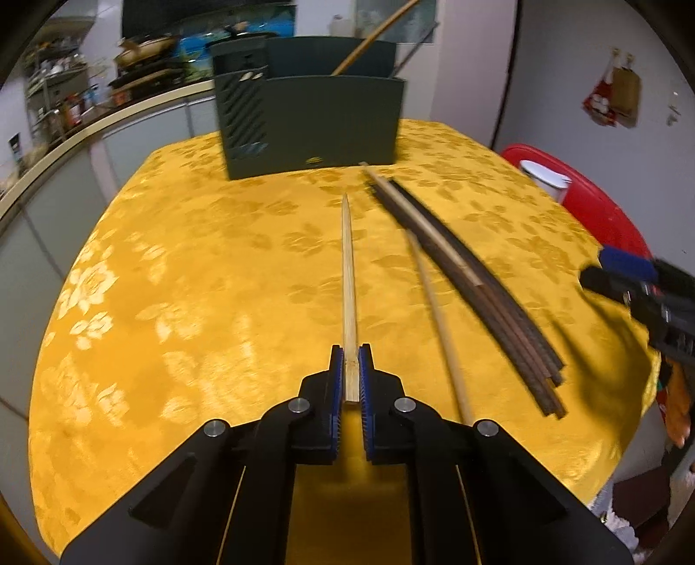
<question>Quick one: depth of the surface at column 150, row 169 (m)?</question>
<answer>Close to 0.316 meters.</answer>
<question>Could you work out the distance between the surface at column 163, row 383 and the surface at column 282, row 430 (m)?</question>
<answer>I get 0.100 meters.</answer>
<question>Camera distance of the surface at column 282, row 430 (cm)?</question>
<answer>Approximately 6.7 centimeters.</answer>
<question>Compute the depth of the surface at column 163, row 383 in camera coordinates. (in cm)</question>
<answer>Roughly 11.8 centimeters.</answer>
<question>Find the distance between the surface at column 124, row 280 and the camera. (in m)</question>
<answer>The camera is 0.165 meters from the surface at column 124, row 280.</answer>
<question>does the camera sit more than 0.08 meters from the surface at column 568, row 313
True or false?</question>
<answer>True.</answer>
